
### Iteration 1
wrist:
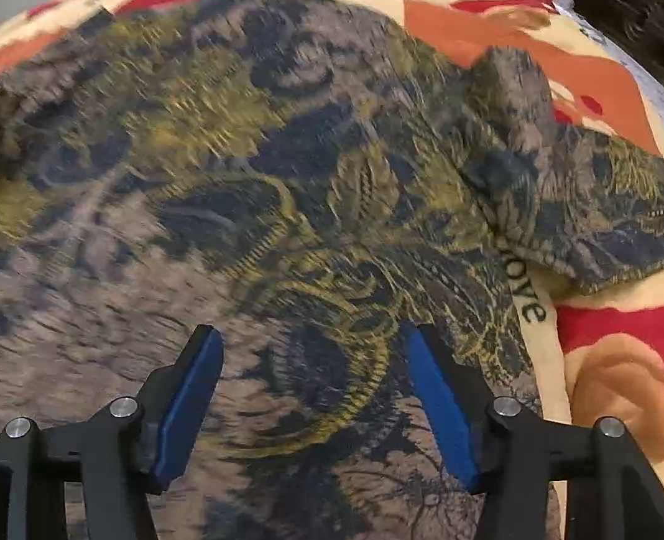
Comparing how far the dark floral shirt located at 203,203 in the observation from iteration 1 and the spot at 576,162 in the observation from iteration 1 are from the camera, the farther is the spot at 576,162 in the observation from iteration 1.

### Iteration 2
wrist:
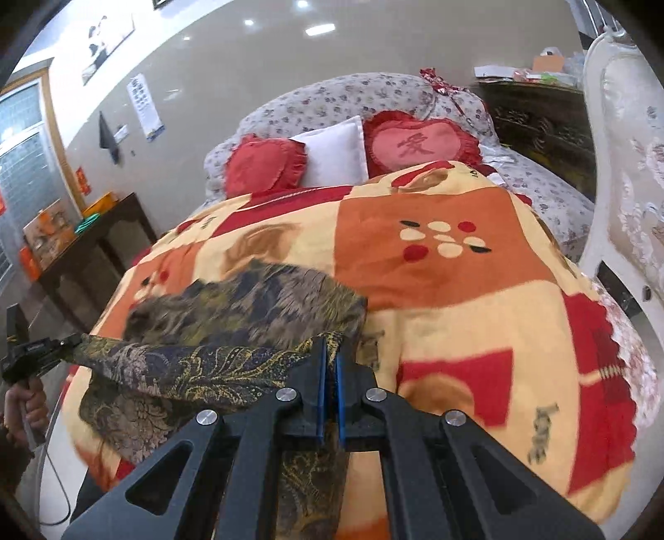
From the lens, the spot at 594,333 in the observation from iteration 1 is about 7.7 inches away.
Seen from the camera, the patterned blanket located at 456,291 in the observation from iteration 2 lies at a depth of 12.2 inches.

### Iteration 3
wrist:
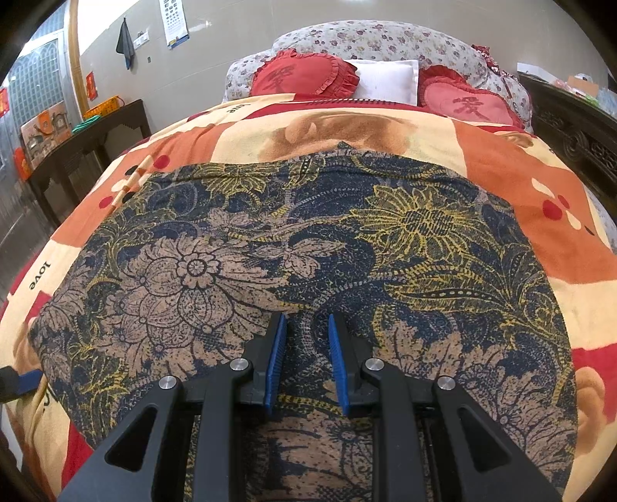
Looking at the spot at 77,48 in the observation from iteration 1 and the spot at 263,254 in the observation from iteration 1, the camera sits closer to the spot at 263,254 in the observation from iteration 1.
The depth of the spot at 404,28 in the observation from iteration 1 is 10.7 inches.
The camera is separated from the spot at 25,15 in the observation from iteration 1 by 14.0 inches.
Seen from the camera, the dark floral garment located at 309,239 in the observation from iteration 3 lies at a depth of 6.2 inches.
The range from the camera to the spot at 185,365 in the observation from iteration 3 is 4.0 inches.
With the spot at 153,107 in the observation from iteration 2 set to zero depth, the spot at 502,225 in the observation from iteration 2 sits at -28.1 inches.
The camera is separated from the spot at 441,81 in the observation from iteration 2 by 31.0 inches.
